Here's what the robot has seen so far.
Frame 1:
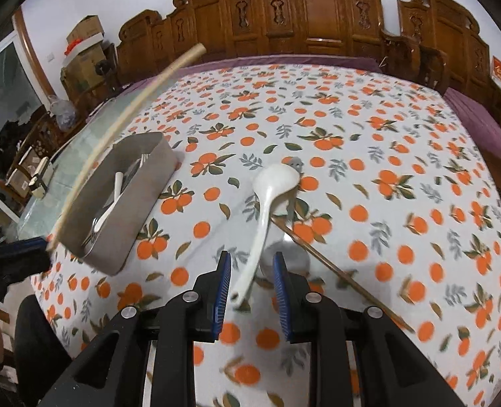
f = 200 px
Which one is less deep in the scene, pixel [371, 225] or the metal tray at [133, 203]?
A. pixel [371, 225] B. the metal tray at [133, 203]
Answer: A
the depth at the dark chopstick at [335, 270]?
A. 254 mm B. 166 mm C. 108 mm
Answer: B
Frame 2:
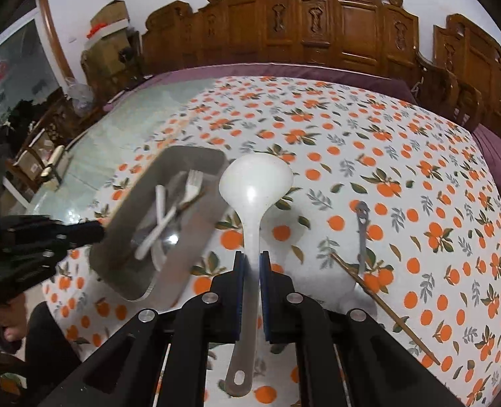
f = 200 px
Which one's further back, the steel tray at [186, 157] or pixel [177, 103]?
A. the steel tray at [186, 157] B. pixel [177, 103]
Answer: B
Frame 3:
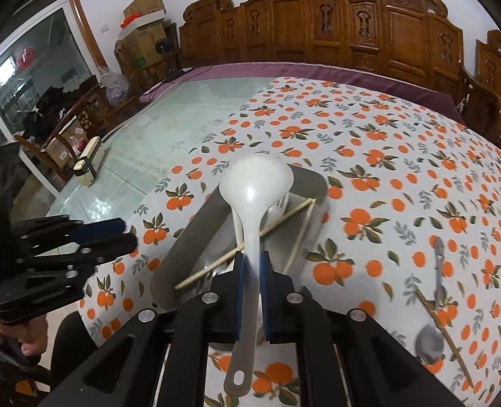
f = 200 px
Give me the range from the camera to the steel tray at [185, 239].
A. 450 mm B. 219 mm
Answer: B
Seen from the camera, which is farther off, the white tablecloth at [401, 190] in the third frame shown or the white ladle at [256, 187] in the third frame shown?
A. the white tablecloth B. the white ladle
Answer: A
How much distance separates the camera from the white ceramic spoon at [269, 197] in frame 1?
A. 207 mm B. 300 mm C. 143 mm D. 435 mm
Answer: A
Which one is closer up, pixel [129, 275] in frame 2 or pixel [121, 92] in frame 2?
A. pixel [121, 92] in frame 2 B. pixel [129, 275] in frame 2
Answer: B
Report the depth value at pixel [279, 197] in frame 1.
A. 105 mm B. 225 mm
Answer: B
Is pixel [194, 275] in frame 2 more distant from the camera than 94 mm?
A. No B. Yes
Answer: B
